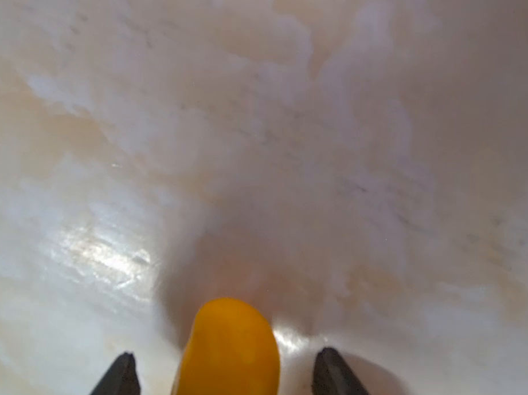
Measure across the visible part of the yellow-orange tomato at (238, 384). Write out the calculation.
Physical span ≈ 2.4 cm
Opposite edges: (179, 369), (277, 394)
Span in the image = √((277 - 179)² + (394 - 369)²) = 101 px
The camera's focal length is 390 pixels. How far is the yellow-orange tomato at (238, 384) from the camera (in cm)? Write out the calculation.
Distance = focal length · physical span / span in the image = 390 · 2.4 / 101 = 9.3 cm
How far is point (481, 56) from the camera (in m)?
0.091
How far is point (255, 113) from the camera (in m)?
0.097
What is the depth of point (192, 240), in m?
0.104
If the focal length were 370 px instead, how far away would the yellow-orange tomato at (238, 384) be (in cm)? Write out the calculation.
Distance = focal length · physical span / span in the image = 370 · 2.4 / 101 = 8.8 cm
